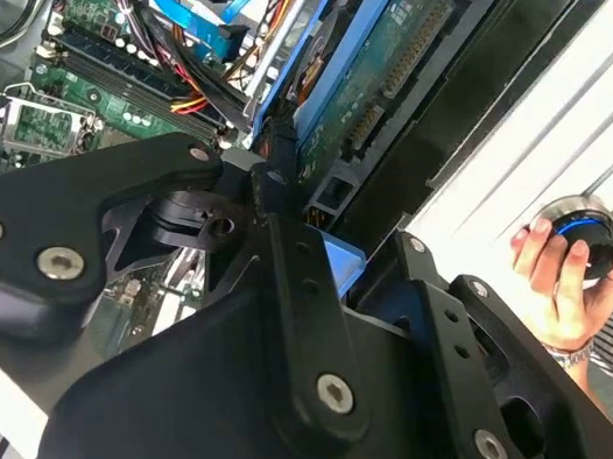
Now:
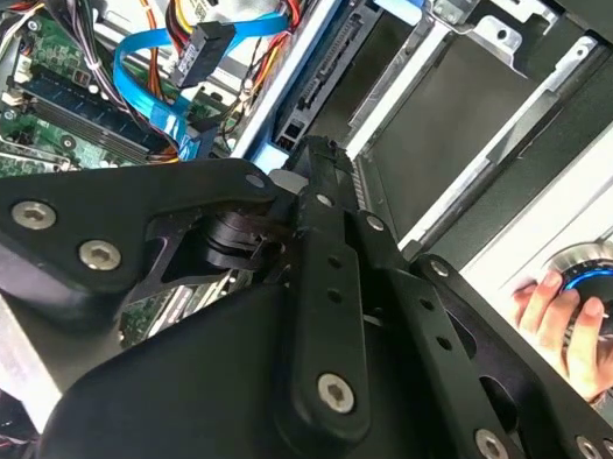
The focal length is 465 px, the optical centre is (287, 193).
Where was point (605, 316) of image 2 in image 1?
[589, 264]
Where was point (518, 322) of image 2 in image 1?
[513, 267]
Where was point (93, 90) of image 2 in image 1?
[120, 43]
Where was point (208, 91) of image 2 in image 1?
hidden
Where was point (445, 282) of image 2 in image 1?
on the gripper
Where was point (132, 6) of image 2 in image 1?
out of view
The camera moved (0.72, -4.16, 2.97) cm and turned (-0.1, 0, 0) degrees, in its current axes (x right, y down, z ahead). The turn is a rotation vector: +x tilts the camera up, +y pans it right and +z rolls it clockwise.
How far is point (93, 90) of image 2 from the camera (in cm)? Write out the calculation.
Same point in image 1: (120, 43)
Lens distortion: small
Without the rotation = (120, 43) rotated by (0.1, 0, 0) degrees = (120, 42)
Parallax in y = 42 - 90 = -48 px
Pixels from centre = 42 - 193 = -151 px
Depth = (focal length * move down - pixels from centre * move ahead) / parallax = (465 * (-4.16) - (-151) * 2.97) / (-48) = (-1934.4 - (-448.47)) / (-48) = -1485.93 / (-48) = 31.0 cm
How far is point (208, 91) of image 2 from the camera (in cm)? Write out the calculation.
Same point in image 1: hidden, so can't triangulate
Estimated depth ~ 33.2 cm
